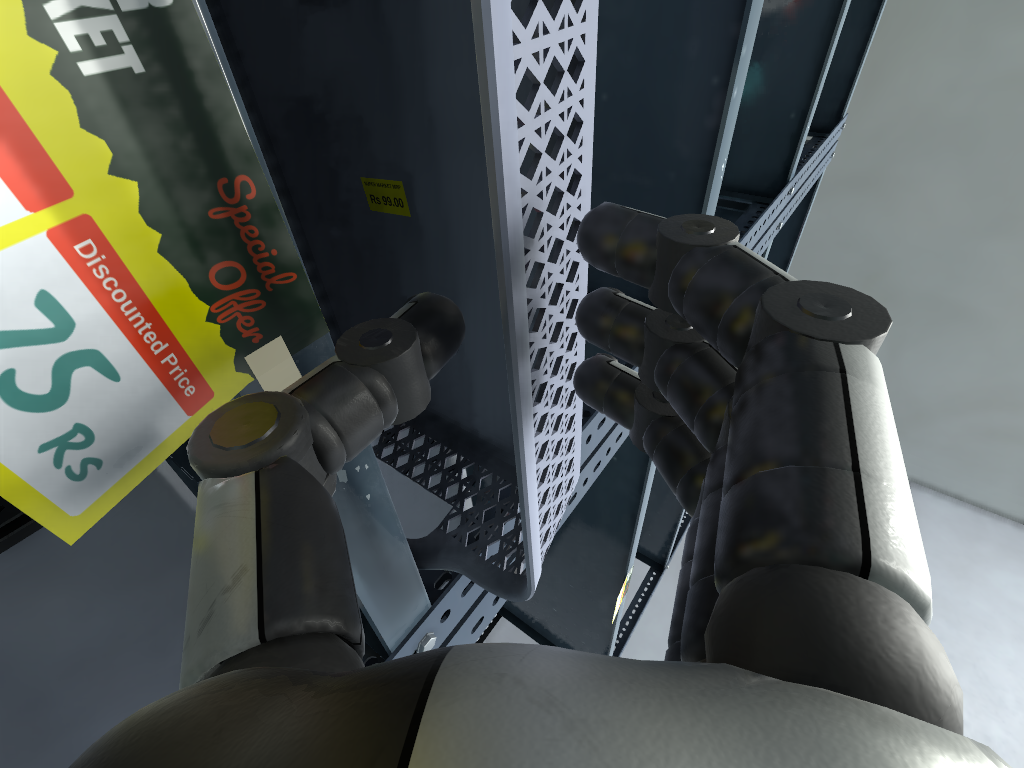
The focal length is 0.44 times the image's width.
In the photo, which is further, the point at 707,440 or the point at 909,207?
the point at 909,207

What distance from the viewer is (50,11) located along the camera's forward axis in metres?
0.08

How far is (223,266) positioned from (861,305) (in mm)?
128

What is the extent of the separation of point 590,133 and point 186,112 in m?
0.10

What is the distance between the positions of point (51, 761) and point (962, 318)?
92.32 inches

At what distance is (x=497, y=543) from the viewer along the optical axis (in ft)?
0.99

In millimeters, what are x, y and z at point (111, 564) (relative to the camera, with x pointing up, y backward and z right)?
(-201, -531, -447)

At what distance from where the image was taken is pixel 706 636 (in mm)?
47

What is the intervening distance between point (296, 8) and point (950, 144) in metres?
1.84

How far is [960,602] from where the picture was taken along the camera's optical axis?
1605mm

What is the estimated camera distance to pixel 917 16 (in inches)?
49.48

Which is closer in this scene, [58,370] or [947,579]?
[58,370]

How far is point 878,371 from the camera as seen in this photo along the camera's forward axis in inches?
2.49

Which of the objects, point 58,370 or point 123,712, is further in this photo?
point 123,712

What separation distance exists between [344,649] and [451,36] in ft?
0.59

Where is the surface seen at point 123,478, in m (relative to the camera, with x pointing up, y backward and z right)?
(-0.020, -0.102, -0.083)

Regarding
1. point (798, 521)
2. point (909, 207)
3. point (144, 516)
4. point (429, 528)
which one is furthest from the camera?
point (909, 207)

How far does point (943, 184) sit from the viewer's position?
140.8 cm

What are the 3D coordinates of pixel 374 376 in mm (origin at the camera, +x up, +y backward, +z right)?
(2, -106, -30)

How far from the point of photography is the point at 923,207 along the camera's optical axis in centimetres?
146.4

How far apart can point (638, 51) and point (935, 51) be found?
4.839 ft

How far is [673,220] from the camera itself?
0.332 feet

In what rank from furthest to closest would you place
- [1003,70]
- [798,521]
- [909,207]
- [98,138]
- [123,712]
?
[909,207] → [1003,70] → [123,712] → [98,138] → [798,521]
